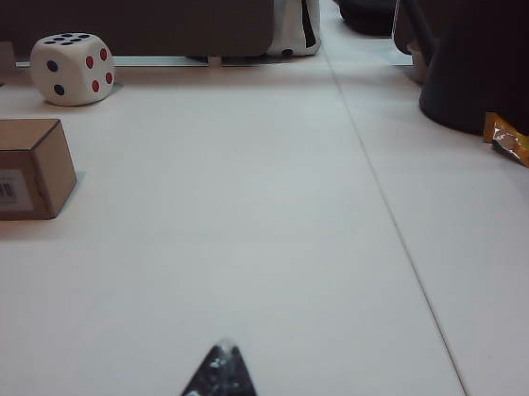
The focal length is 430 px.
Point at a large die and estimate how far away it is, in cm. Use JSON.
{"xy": [72, 63], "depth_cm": 55.9}
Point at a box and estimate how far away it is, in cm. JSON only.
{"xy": [15, 165], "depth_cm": 34.5}
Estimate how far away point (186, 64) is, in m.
0.762
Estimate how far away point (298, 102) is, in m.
0.603
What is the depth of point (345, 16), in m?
1.012
